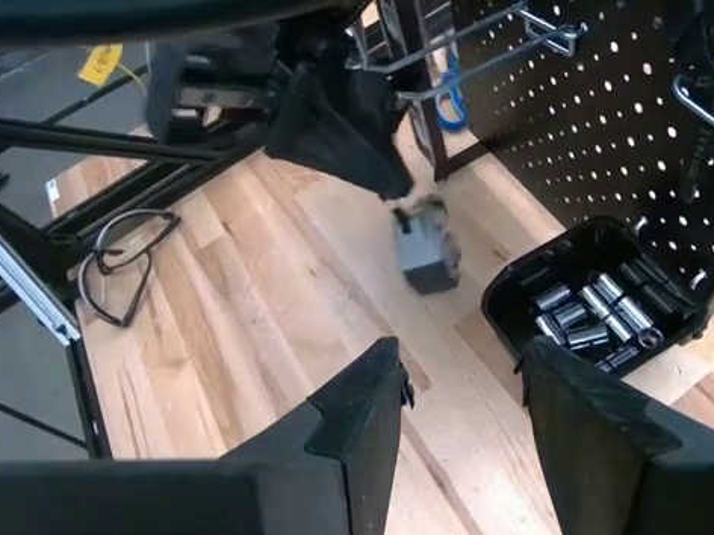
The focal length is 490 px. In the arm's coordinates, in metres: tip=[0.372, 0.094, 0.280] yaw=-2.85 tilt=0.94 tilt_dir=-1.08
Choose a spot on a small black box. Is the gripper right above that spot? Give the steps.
Small black box: pixel (595, 309)
Spot straight below the gripper: (540, 506)
Gap right in the image ≈ 0.056 m
Gap up in the image ≈ 0.118 m
Image right, in the arm's axes = (cos(yaw), sin(yaw)) = (cos(-2.85), sin(-2.85)) = (-0.958, -0.287)
Image up, in the arm's axes = (-sin(yaw), cos(yaw)) = (0.287, -0.958)
Move = gap right · image right + gap up · image up = 0.056 · (-0.958, -0.287) + 0.118 · (0.287, -0.958) = (-0.020, -0.129) m
Target = tip + move = (0.372, 0.094) + (-0.020, -0.129) = (0.352, -0.035) m
Length of the move = √((-0.020)² + (-0.129)²) = 0.131 m
Lined up (within 0.02 m)? 0.131 ≥ 0.02, so no
